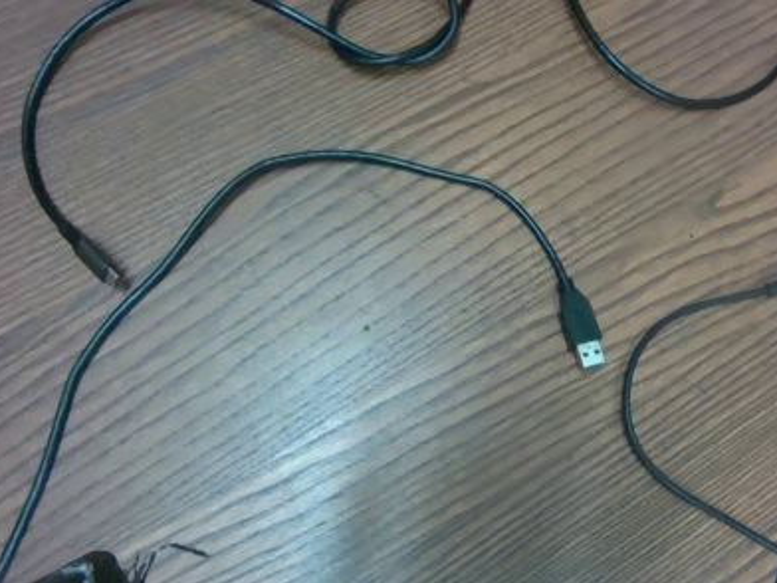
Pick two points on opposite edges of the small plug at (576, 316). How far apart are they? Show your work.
Physical span ≈ 4.6 cm
Opposite edges: (566, 285), (594, 369)
Span in pixels = √((594 − 566)² + (369 − 285)²) = 89 px
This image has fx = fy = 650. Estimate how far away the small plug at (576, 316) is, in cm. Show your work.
Distance = focal length × physical span / span in pixels = 650 × 4.6 / 89 = 33.6 cm
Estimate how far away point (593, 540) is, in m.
0.321
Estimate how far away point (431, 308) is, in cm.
33.0
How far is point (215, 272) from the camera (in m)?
0.323
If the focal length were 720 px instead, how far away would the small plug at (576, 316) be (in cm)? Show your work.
Distance = focal length × physical span / span in pixels = 720 × 4.6 / 89 = 37.2 cm
